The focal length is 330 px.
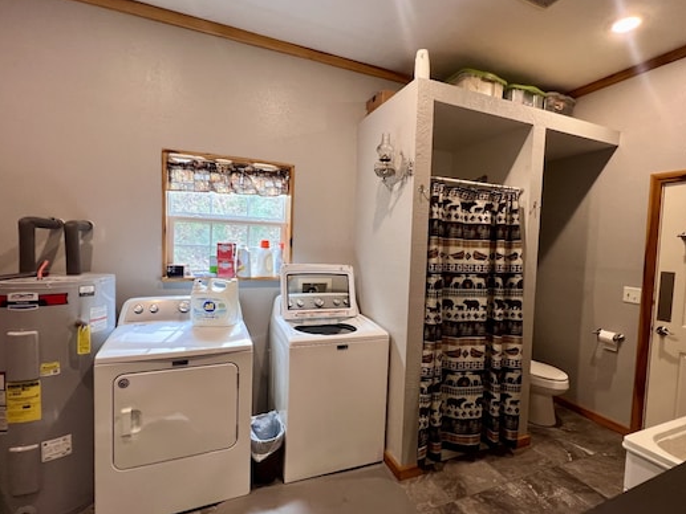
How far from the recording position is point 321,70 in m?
2.55

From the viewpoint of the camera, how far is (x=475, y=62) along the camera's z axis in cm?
244

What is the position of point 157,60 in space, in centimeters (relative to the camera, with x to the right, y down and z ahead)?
(-119, -127, 218)

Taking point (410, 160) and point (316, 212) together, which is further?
point (316, 212)

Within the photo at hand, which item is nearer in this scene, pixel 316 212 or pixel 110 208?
pixel 110 208

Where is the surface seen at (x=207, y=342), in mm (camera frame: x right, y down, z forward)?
(-711, 454, 1767)

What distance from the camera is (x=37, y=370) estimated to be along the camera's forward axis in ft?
5.21

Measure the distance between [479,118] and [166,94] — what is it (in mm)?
2055

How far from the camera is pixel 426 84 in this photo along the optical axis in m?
1.88

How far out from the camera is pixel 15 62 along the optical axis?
1932 millimetres

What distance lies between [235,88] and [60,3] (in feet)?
3.28

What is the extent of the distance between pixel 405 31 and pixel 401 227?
131 centimetres

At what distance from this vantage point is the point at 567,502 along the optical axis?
70.4 inches

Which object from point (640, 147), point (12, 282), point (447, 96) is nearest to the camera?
point (12, 282)

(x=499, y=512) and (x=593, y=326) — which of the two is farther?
(x=593, y=326)

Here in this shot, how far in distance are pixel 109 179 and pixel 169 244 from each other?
1.70ft

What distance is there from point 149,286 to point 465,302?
6.80 feet

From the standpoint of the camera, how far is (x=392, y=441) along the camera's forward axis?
210 cm

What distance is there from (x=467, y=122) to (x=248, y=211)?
168 centimetres

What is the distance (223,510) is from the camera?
173cm

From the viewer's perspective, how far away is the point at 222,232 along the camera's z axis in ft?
8.09

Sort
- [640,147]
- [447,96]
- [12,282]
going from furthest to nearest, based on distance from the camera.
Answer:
[640,147], [447,96], [12,282]

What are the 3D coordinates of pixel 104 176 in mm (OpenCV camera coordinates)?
(-1483, -499, 2117)
